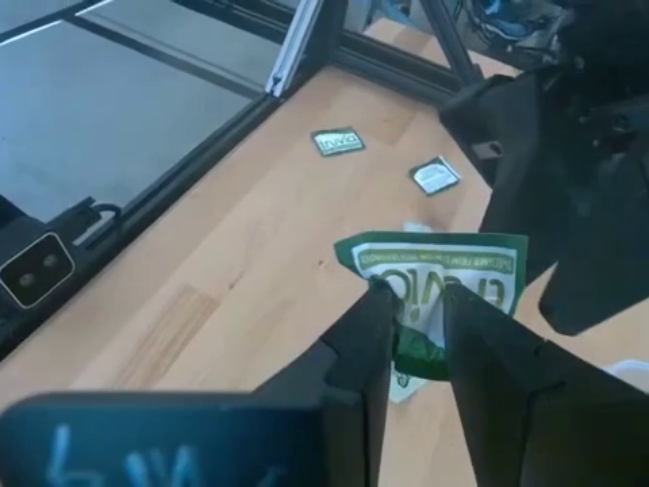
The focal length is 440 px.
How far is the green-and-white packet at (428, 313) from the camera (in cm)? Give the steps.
Real span ≈ 3.5 cm
Edges: (427, 378), (431, 233)
Span in pixels = √((431 − 427)² + (378 − 233)²) = 145 px
Distance = focal length × real span / span in pixels = 440 × 3.5 / 145 = 10.6 cm
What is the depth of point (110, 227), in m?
0.35
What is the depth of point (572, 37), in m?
0.14
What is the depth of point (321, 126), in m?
0.50
